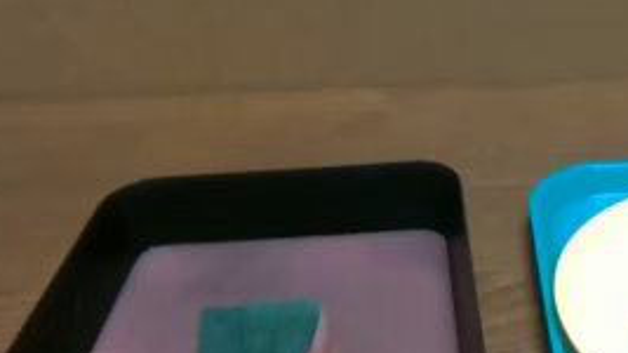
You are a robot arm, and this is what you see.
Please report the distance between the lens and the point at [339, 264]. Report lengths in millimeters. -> 406 millimeters.
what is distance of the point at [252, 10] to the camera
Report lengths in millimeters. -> 615 millimeters.
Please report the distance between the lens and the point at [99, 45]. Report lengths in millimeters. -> 653 millimeters.
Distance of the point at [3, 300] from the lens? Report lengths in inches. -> 17.0 inches.
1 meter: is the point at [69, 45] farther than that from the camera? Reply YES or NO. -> NO.
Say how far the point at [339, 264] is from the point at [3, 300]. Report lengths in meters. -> 0.173 meters.
